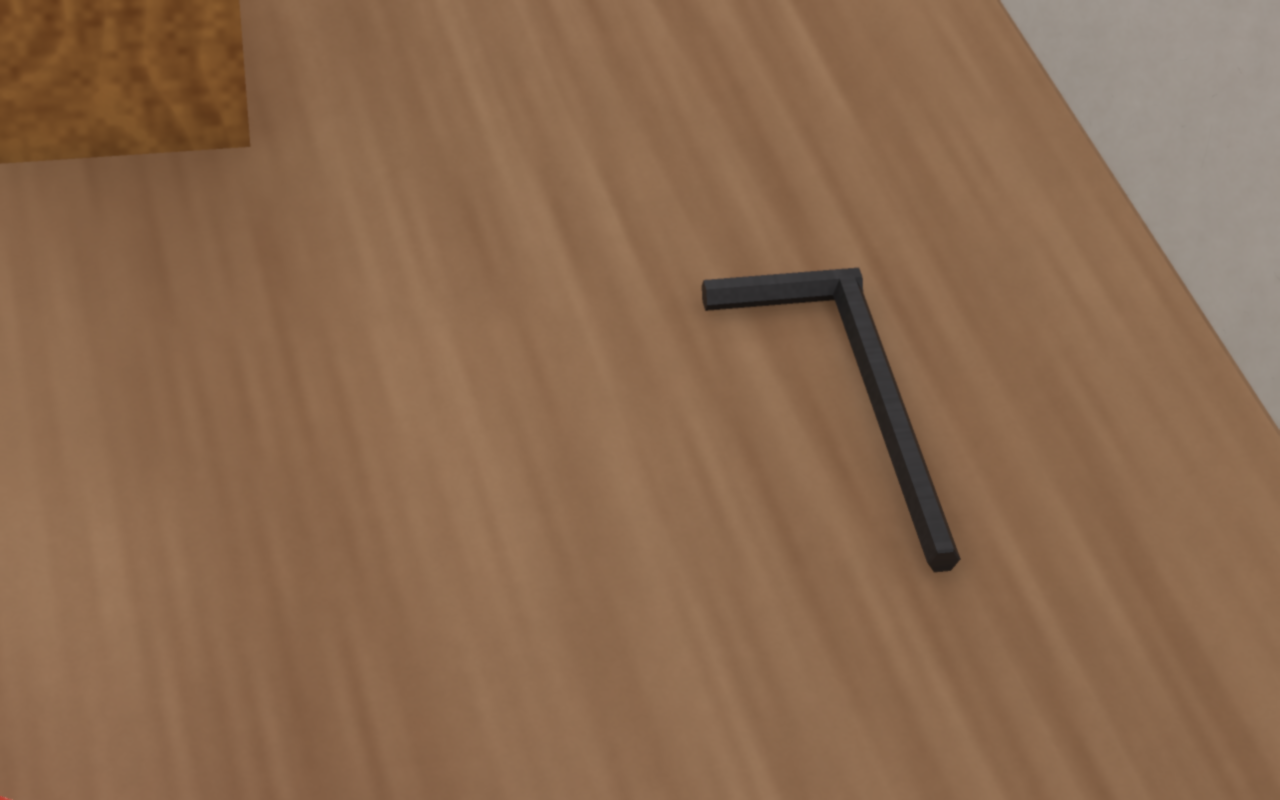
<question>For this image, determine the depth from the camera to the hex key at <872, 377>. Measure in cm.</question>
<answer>About 41.1 cm.</answer>
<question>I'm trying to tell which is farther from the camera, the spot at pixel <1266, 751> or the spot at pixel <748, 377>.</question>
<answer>That's the spot at pixel <748, 377>.</answer>
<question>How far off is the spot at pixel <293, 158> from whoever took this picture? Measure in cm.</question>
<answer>The spot at pixel <293, 158> sits about 45.5 cm away.</answer>
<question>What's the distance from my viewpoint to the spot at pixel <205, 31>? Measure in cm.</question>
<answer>Roughly 44.2 cm from the viewpoint.</answer>
